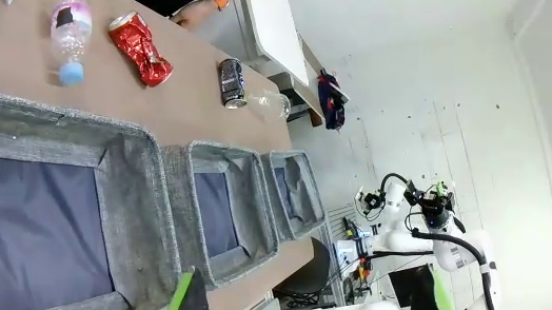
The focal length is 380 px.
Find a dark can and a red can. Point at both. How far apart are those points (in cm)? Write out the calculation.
Dark can: at (233, 93), depth ≈ 85.2 cm
Red can: at (130, 31), depth ≈ 51.9 cm
Gap in the image plane ≈ 11.9 cm
Depth gap = 85.2 - 51.9 = 33.3 cm
Distance = √(gap in the image plane² + depth gap²) = √(11.9² + 33.3²) = 35.4 cm
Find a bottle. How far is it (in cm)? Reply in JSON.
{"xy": [71, 19], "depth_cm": 39.0}
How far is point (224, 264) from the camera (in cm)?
69.4
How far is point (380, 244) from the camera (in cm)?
215.3
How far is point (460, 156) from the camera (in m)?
3.383
